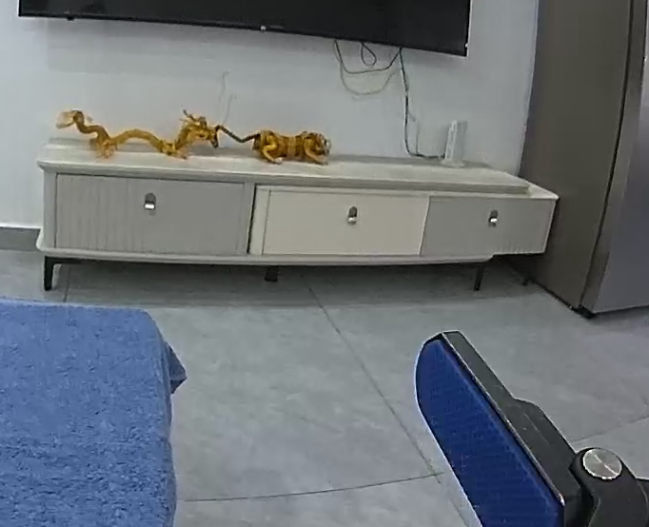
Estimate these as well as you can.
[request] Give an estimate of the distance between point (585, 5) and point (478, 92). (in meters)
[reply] 0.56 meters
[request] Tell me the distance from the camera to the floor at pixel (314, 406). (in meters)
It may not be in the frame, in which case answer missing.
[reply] 1.37 meters
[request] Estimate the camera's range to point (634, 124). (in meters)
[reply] 1.78 meters
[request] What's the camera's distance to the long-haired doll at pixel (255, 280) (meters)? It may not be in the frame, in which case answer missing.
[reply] missing
